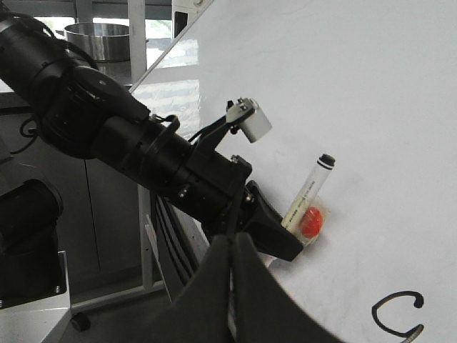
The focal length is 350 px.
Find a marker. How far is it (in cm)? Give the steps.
Pixel: (324, 166)
Edge pixels: (286, 228), (330, 155)
Span in pixels = √((330 − 286)² + (228 − 155)²) = 85 px
Real span ≈ 8.1 cm
Distance from the camera = focal length × real span ÷ span in pixels = 350 × 8.1 ÷ 85 = 33.4 cm
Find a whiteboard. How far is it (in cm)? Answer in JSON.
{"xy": [351, 78], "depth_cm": 42.6}
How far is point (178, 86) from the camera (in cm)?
70.8
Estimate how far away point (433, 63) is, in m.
0.363
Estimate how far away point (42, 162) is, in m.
1.002
